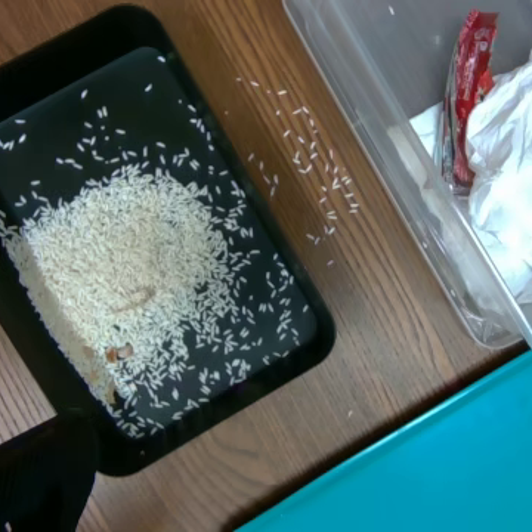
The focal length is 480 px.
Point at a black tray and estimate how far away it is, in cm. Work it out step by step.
Position in the image: (12, 95)
Opposite edges: (11, 62), (222, 418)
Span in the image = sqrt((222 - 11)^2 + (418 - 62)^2) = 414 px
Physical span: about 28.6 cm
Distance = focal length * physical span / span in the image = 480 * 28.6 / 414 = 33.2 cm
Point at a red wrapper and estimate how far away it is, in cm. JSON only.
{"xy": [469, 79], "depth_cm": 34.2}
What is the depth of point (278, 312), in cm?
35.6
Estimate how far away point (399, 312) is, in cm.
36.7
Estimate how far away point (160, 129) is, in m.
0.346
